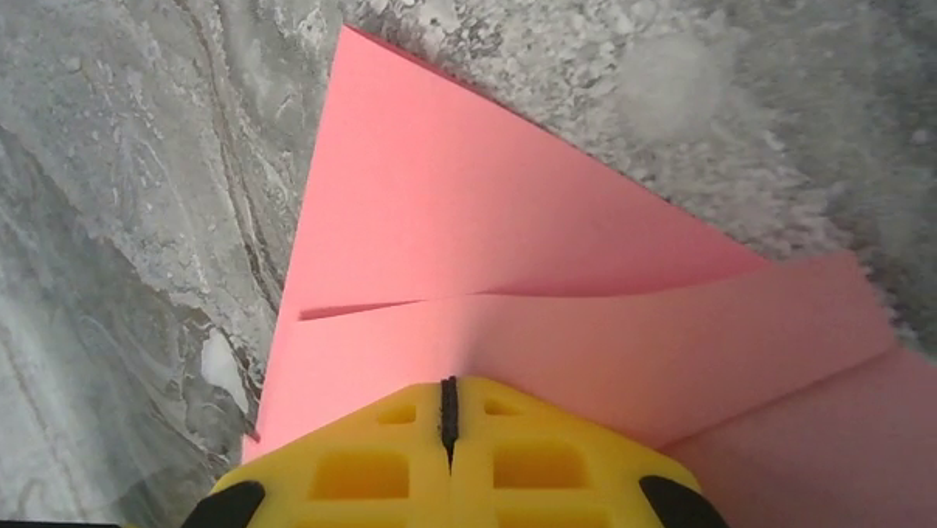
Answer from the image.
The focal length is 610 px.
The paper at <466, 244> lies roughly 27 mm from the fingertips.
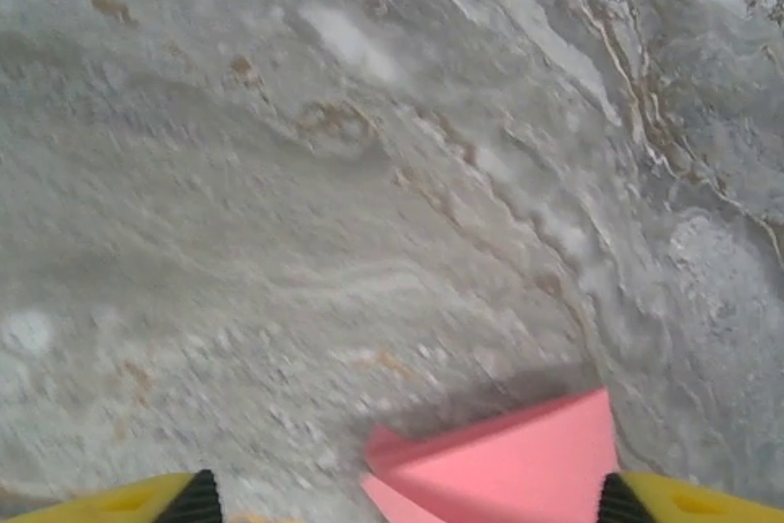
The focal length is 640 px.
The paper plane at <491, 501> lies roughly 97 mm from the fingertips.
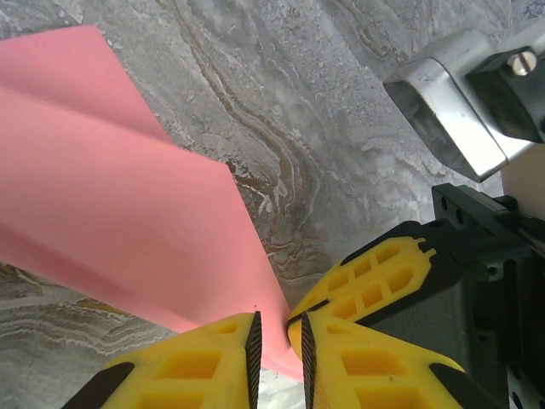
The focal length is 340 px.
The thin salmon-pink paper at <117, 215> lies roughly 56 mm from the fingertips.
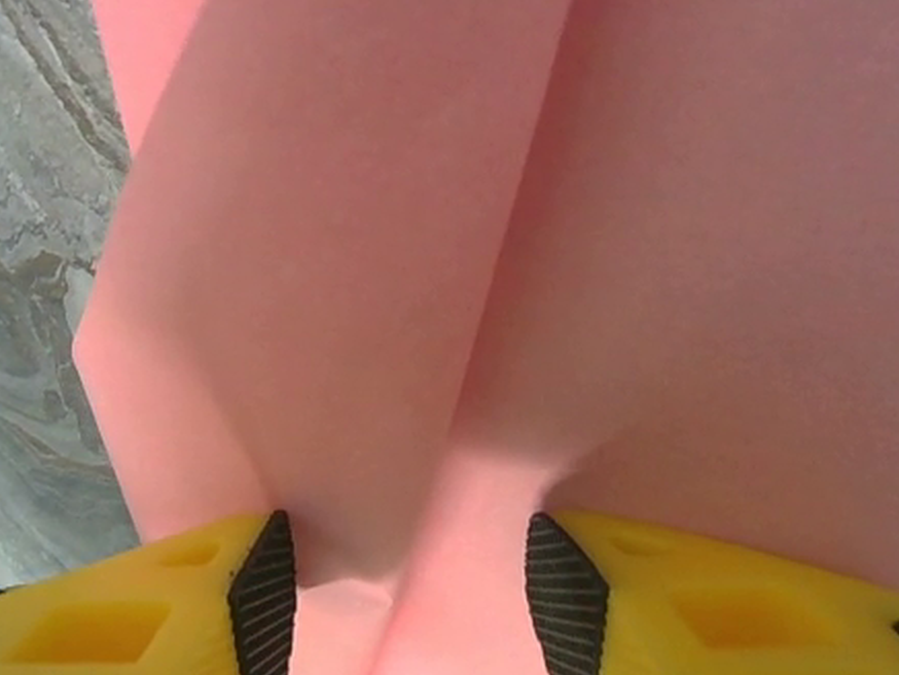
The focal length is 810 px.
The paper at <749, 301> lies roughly 48 mm from the fingertips.
